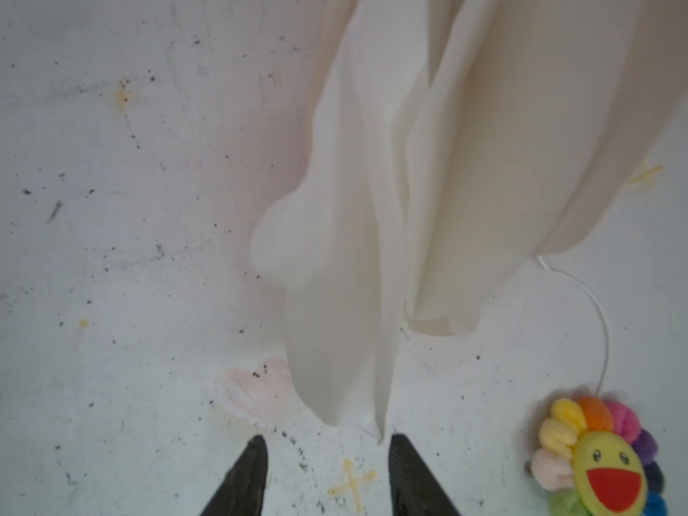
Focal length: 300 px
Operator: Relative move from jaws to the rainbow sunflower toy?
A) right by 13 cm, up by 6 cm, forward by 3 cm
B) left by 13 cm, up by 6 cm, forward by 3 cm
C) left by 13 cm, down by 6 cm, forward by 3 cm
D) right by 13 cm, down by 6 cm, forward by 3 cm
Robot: D
